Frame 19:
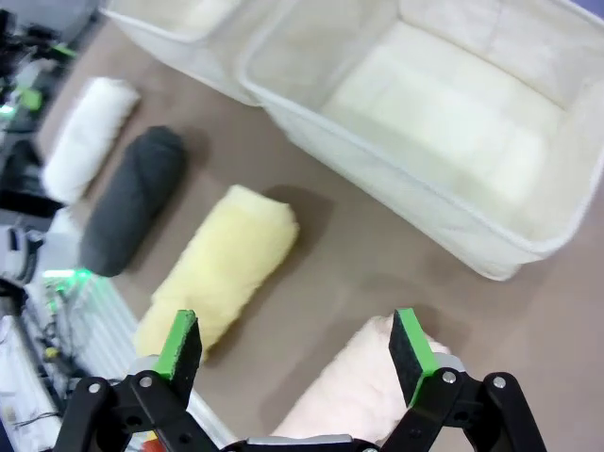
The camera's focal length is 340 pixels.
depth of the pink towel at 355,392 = 10 in
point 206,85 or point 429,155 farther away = Point 206,85
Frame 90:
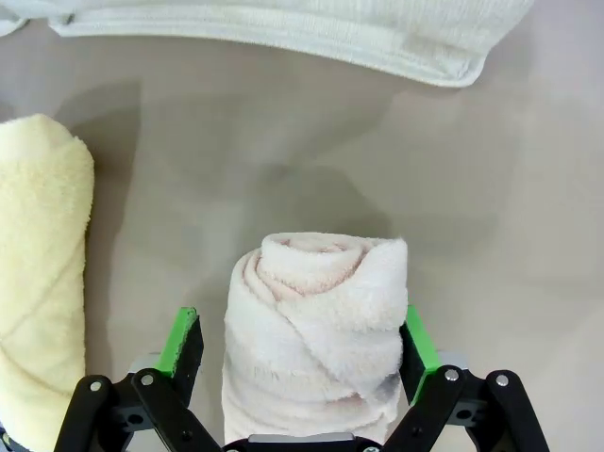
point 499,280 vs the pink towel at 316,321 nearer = The pink towel at 316,321
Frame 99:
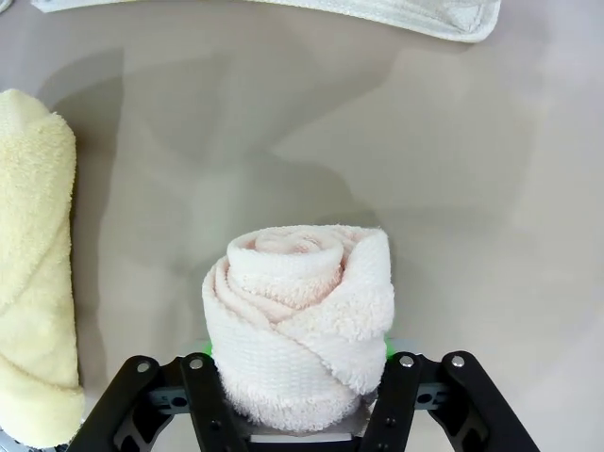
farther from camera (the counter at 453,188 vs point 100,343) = Point 100,343
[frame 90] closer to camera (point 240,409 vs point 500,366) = Point 240,409
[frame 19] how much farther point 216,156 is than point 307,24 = 5 in
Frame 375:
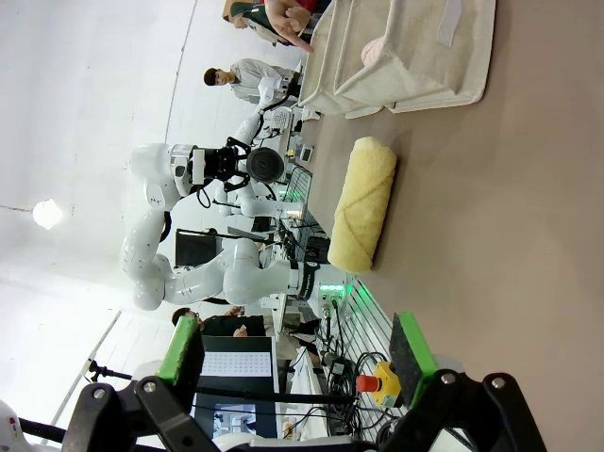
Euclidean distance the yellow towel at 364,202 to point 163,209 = 21 in
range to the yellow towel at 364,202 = 21 in
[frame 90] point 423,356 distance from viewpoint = 4 in
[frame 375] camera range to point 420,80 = 13 in
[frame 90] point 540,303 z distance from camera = 6 in
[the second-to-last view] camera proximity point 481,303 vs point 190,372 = Point 190,372
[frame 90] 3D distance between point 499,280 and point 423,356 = 4 in
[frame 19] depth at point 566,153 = 9 in
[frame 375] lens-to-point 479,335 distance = 12 in
